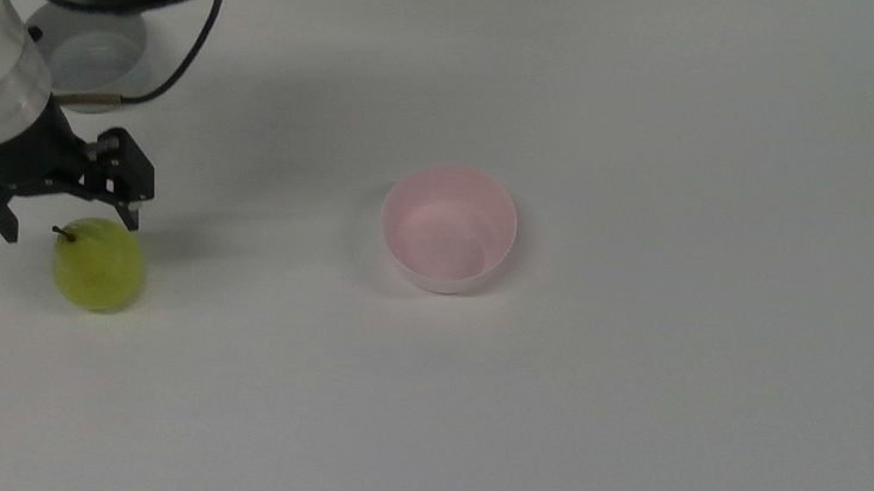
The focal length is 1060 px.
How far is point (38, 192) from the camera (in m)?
0.772
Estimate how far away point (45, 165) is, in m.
0.712
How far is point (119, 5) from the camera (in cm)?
60.6
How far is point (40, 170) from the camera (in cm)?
71.4
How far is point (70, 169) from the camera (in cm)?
75.1
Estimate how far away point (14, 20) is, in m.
0.632
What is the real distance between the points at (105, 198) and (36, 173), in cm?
7.8
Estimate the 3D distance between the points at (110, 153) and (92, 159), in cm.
1.9
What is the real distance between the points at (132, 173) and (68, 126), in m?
0.054
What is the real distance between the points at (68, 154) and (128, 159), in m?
0.043
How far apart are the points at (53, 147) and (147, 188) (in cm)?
8.9
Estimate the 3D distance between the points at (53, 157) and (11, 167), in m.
0.029
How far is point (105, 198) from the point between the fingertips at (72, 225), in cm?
6.8
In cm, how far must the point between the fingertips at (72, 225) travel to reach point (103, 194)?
7.6
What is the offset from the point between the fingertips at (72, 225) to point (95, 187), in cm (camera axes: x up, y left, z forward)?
2.2, -4.0, -6.3
